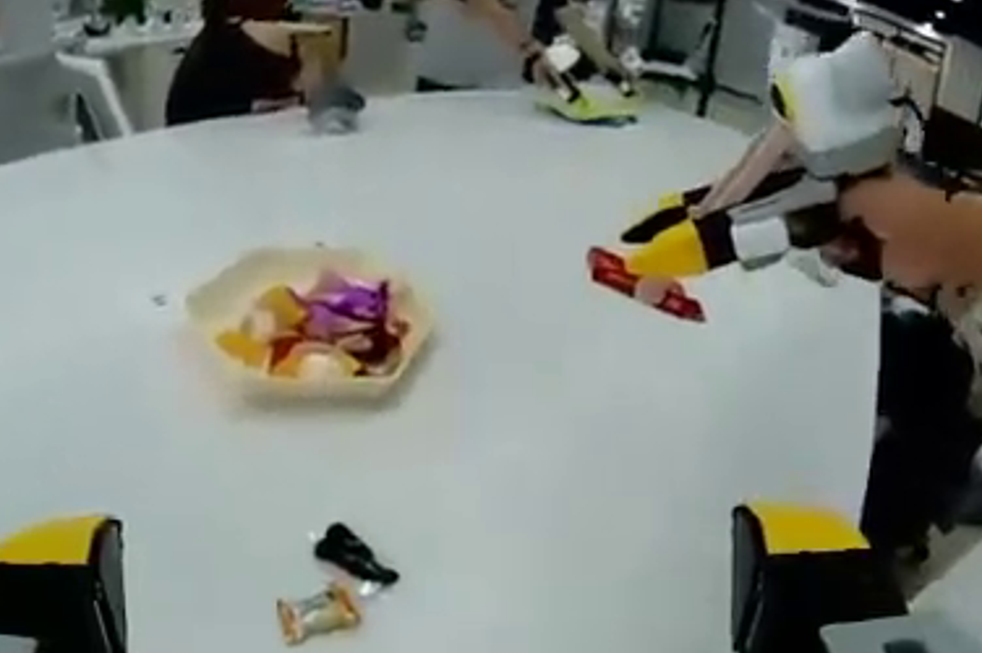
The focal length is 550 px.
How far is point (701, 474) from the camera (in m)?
0.35
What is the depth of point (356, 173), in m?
0.84
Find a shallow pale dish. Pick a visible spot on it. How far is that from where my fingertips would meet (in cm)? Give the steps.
Where the fingertips would meet: pixel (406, 474), depth: about 12.4 cm
Shallow pale dish: pixel (220, 304), depth: about 46.9 cm
Ahead = object depth - fingertip depth = 46.9 - 12.4 = 34.5 cm
Right of the fingertips: about -17.2 cm
Down from the fingertips: about -1.2 cm
Distance = sqrt(ahead^2 + right^2 + down^2) = sqrt(34.5^2 + (-17.2)^2 + (-1.2)^2) = 38.6 cm
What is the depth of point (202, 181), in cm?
75.8
